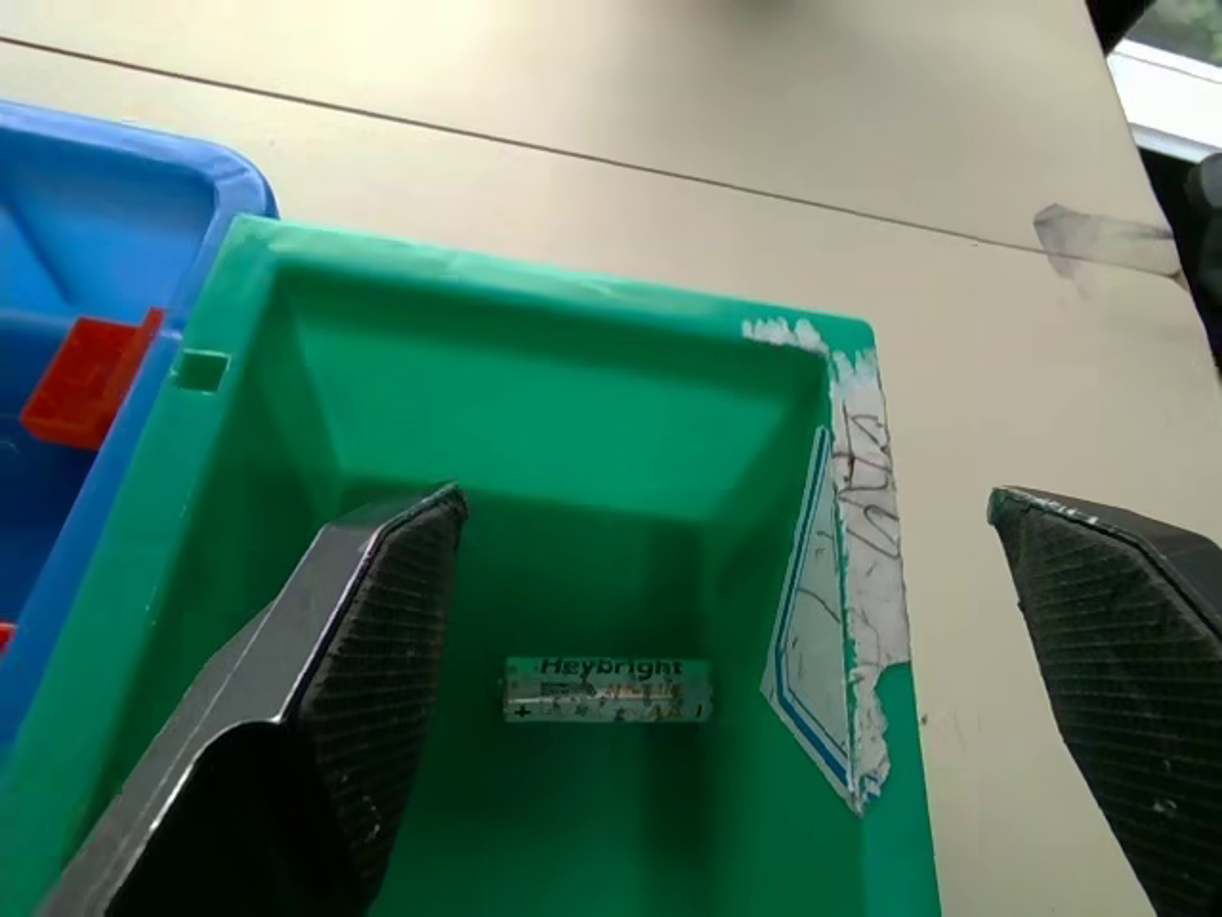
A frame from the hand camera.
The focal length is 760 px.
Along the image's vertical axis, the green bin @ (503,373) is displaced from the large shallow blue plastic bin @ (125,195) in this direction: down.
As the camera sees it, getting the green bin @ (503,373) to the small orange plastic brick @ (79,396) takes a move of 10 centimeters to the left, 0 centimeters down and 1 centimeter forward.
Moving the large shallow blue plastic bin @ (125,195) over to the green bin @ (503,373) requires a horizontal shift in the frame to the right.
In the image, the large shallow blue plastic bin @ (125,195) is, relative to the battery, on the left.
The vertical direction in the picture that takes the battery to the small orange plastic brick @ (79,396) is up.
